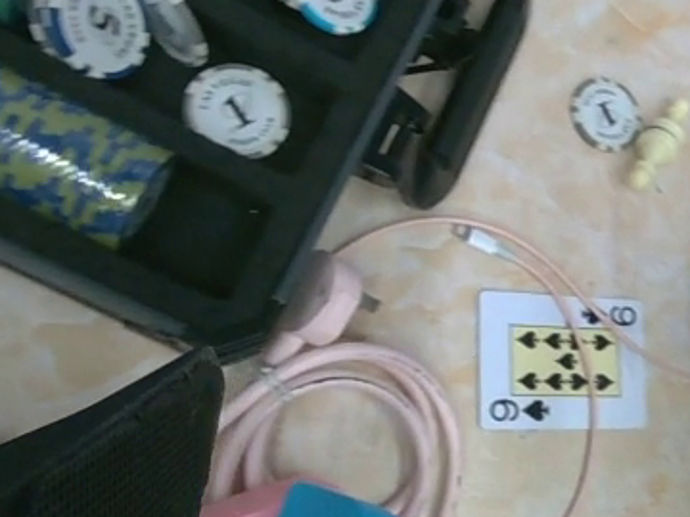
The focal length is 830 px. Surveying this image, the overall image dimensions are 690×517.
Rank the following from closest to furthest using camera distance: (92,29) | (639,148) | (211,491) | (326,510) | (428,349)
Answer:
1. (326,510)
2. (92,29)
3. (211,491)
4. (428,349)
5. (639,148)

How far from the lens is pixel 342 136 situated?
31.4 centimetres

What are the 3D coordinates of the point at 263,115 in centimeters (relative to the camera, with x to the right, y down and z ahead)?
(-3.0, -5.5, 32.8)

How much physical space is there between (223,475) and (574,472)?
15.9 centimetres

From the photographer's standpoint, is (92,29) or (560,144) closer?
(92,29)

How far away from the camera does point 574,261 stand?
39.3 cm

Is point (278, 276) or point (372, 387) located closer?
point (278, 276)

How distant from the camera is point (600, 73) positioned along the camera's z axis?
16.47 inches

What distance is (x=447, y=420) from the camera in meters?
0.35

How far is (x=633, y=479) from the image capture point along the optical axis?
0.38 meters

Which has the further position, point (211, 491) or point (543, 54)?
point (543, 54)

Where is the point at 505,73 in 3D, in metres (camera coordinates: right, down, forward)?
(0.077, -0.088, 0.388)

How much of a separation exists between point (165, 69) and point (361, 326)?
0.13 meters

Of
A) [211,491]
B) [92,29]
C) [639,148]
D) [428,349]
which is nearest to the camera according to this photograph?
[92,29]

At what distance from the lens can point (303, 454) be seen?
1.143 feet

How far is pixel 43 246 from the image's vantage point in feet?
0.94

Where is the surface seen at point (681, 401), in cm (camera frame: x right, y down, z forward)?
(16.7, 7.1, 39.2)

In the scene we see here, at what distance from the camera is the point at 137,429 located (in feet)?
0.38

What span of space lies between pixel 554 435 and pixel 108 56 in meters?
0.24

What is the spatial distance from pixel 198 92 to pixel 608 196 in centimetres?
20.6

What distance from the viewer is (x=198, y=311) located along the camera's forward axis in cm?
29.2

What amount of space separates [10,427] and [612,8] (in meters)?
0.34

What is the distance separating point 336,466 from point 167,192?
0.13 meters
